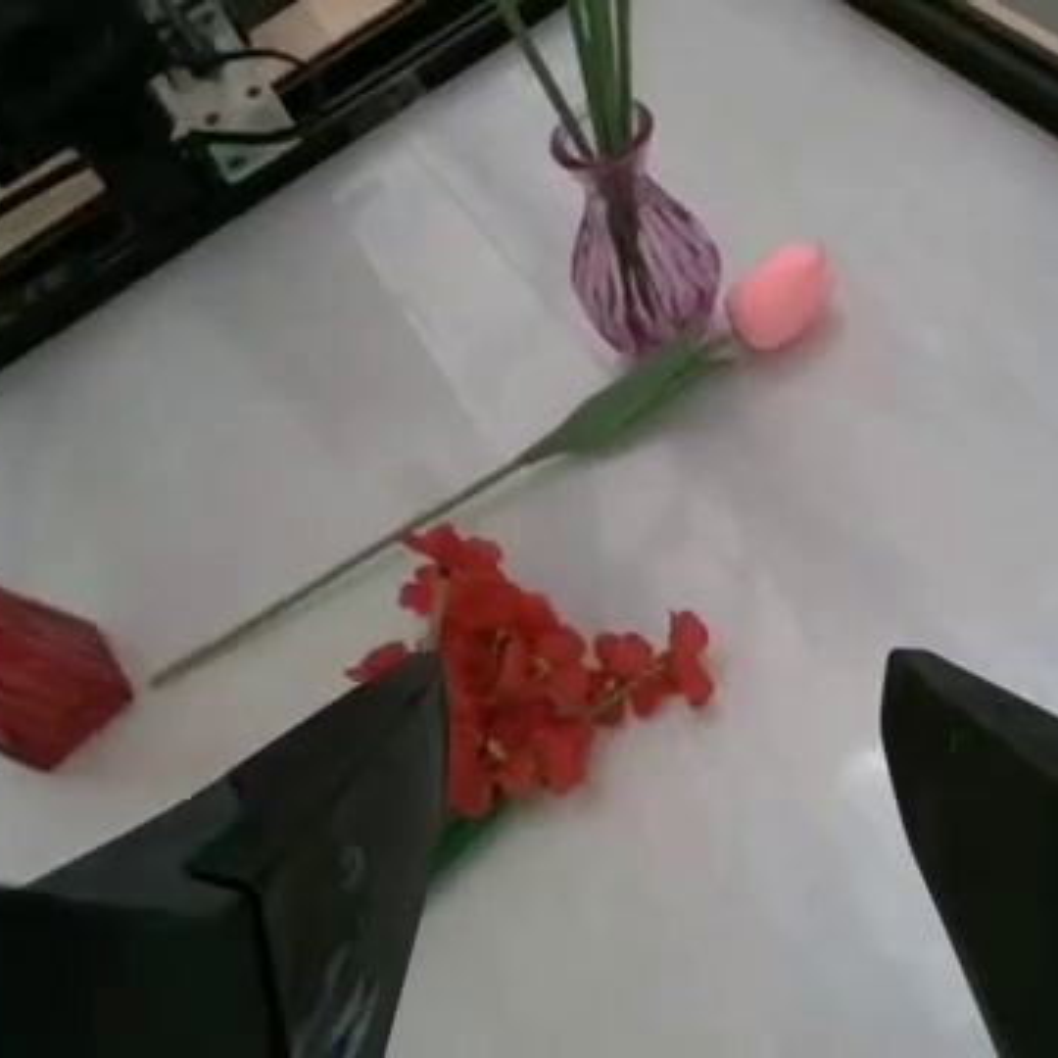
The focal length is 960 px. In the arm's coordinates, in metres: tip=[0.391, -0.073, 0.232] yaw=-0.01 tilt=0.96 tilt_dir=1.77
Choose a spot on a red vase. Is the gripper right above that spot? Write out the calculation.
Red vase: pixel (1, 662)
Spot straight below the gripper: (835, 977)
Error right in the picture ≈ -0.300 m
Error up in the picture ≈ 0.115 m
Picture right, in the arm's axes = (cos(yaw), sin(yaw)) = (cos(-0.01), sin(-0.01)) = (1.000, -0.010)
Picture up, in the arm's axes = (-sin(yaw), cos(yaw)) = (0.010, 1.000)
Move = error right × picture right + error up × picture up = -0.300 × (1.000, -0.010) + 0.115 × (0.010, 1.000) = (-0.299, 0.118) m
Target = tip + move = (0.391, -0.073) + (-0.299, 0.118) = (0.092, 0.045) m
Distance to move = √((-0.299)² + 0.118²) = 0.321 m
Lined up (within 0.02 m)? 0.321 ≥ 0.02, so no
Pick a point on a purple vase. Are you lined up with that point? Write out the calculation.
Purple vase: pixel (648, 265)
Spot straight below the gripper: (835, 977)
Error right in the picture ≈ -0.034 m
Error up in the picture ≈ 0.254 m
Picture right, in the arm's axes = (cos(yaw), sin(yaw)) = (cos(-0.01), sin(-0.01)) = (1.000, -0.010)
Picture up, in the arm's axes = (-sin(yaw), cos(yaw)) = (0.010, 1.000)
Move = error right × picture right + error up × picture up = -0.034 × (1.000, -0.010) + 0.254 × (0.010, 1.000) = (-0.031, 0.254) m
Target = tip + move = (0.391, -0.073) + (-0.031, 0.254) = (0.360, 0.181) m
Distance to move = √((-0.031)² + 0.254²) = 0.256 m
Lined up (within 0.02 m)? 0.256 ≥ 0.02, so no
